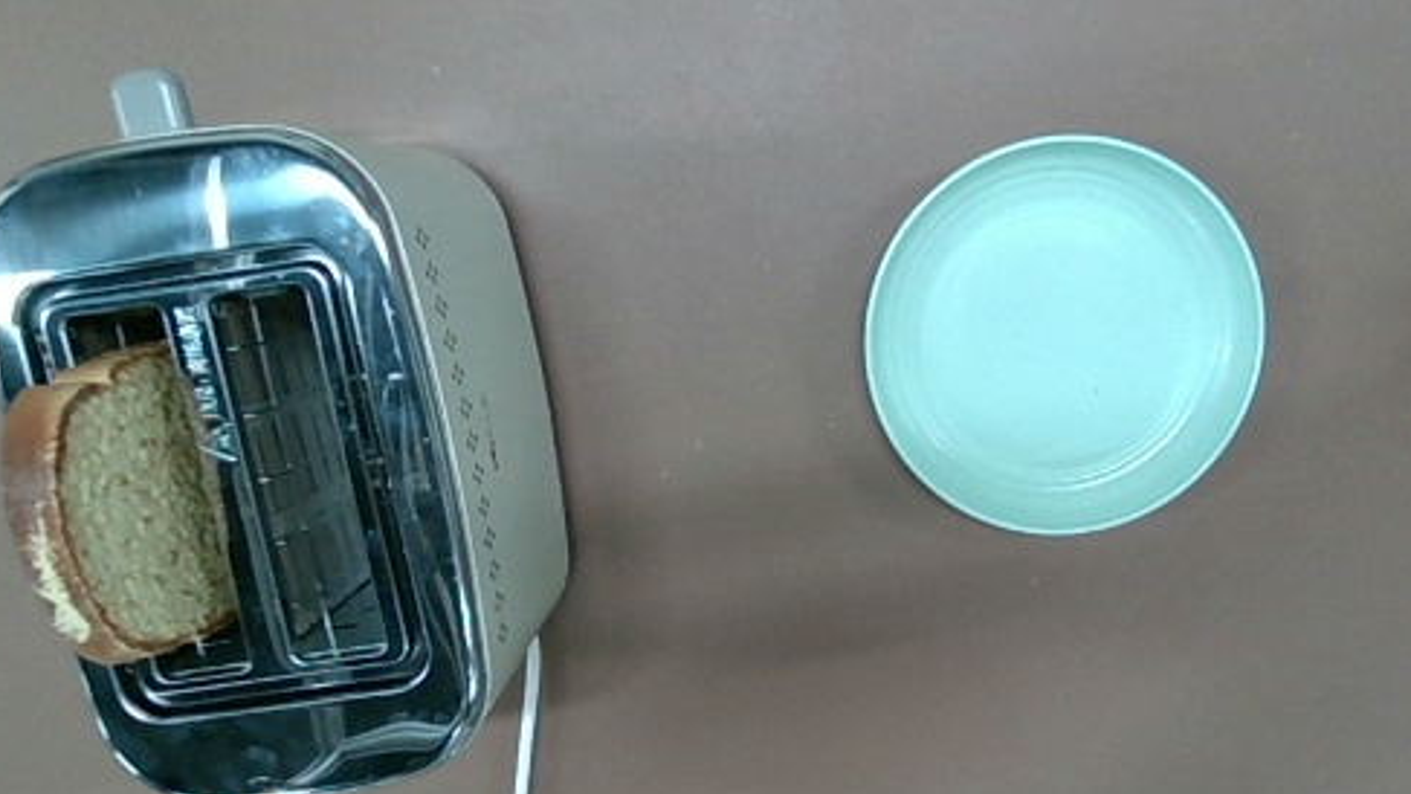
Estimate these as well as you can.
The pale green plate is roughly 19.9 centimeters across.
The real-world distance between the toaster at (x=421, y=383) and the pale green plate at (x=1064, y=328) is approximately 32.0 centimeters.
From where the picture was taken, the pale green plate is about 57.2 centimeters away.
